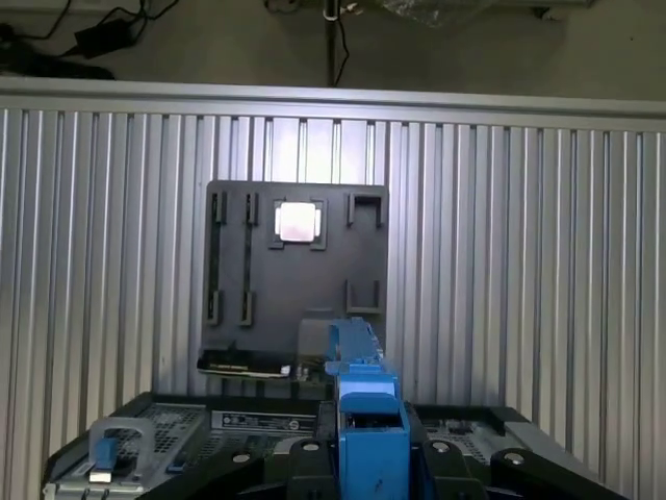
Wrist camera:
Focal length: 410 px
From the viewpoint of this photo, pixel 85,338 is 46 centimetres away.
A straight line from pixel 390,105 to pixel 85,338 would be 44 centimetres long.
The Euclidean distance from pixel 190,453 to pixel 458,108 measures 46 centimetres.
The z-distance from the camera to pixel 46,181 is 46 centimetres.
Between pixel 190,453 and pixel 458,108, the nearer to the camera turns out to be pixel 190,453.
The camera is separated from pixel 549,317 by 47 centimetres.
